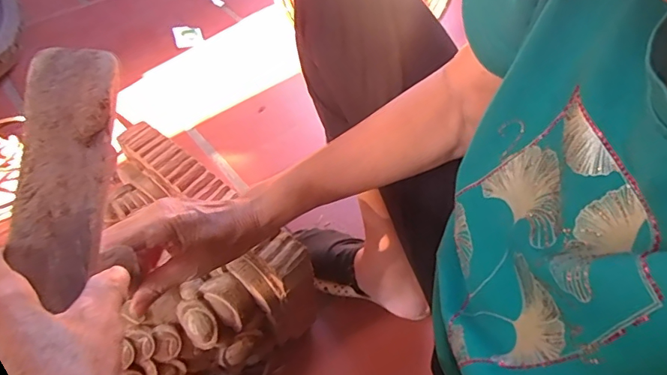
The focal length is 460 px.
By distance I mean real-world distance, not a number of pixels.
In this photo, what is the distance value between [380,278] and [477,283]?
30.3 cm

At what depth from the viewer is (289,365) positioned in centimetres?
61.1

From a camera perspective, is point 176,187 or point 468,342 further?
point 176,187

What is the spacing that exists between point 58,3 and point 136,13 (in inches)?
7.54

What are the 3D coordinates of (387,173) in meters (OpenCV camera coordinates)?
(0.048, -0.012, 0.407)

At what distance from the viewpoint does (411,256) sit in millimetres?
465

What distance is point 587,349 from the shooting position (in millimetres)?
210

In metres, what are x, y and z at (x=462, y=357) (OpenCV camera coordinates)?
(0.078, 0.102, 0.277)

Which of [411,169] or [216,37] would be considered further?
[216,37]

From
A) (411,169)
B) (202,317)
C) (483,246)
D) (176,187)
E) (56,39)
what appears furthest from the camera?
(56,39)

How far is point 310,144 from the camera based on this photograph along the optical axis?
87.4 centimetres

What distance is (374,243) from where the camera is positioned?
59.6cm

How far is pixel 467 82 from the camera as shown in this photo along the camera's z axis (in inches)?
14.48

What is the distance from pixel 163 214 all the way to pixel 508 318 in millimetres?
262

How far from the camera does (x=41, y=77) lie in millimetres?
294

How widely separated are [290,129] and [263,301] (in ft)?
1.558

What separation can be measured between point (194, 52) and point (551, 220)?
0.980 m

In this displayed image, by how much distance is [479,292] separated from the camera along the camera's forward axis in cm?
30.5

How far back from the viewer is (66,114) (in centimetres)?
28.4

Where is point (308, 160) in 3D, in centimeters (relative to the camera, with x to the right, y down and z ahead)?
(-2.2, -2.5, 41.6)

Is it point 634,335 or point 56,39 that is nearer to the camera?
point 634,335

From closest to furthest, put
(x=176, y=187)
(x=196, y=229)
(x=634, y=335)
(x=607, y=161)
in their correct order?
(x=634, y=335) → (x=607, y=161) → (x=196, y=229) → (x=176, y=187)
